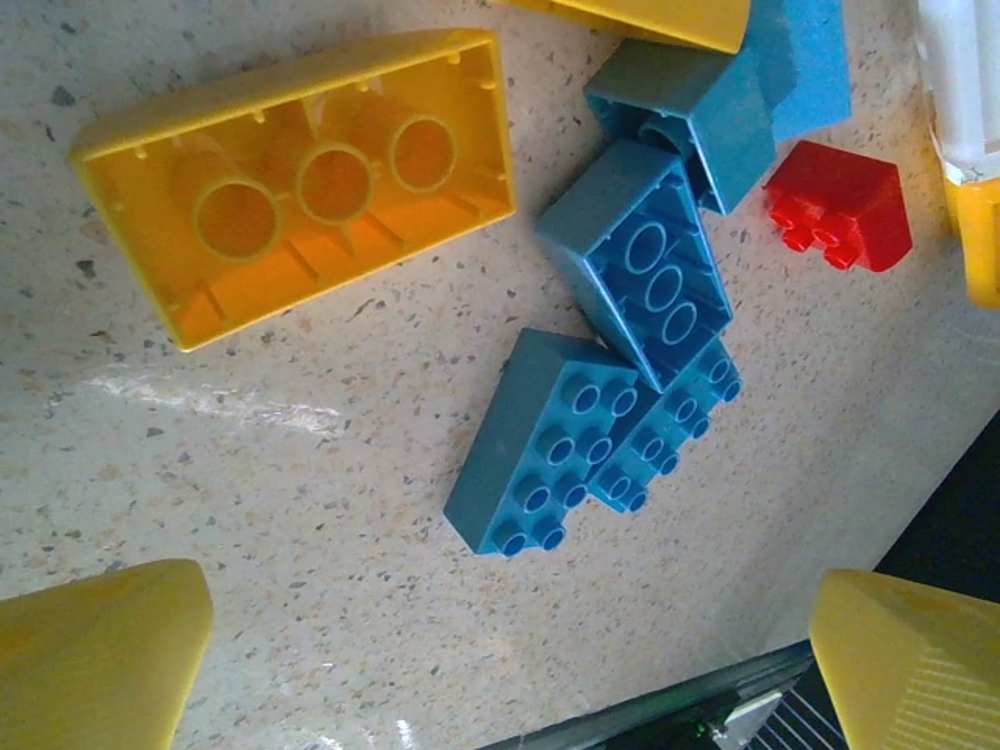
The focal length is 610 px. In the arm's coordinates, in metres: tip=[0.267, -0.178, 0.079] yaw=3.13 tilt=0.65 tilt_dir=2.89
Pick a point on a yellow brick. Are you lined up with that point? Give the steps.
Yellow brick: at (297, 180)
Spot straight below the gripper: (331, 382)
Offset right in the image ≈ -0.006 m
Offset up in the image ≈ 0.053 m
Image right, in the arm's axes = (cos(yaw), sin(yaw)) = (cos(3.13), sin(3.13)) = (-1.000, 0.012)
Image up, in the arm's axes = (-sin(yaw), cos(yaw)) = (-0.012, -1.000)
Move = offset right · image right + offset up · image up = -0.006 · (-1.000, 0.012) + 0.053 · (-0.012, -1.000) = (0.005, -0.053) m
Target = tip + move = (0.267, -0.178) + (0.005, -0.053) = (0.272, -0.231) m
Length of the move = √(0.005² + (-0.053)²) = 0.053 m
Lined up (within 0.02 m)? 0.053 ≥ 0.02, so no
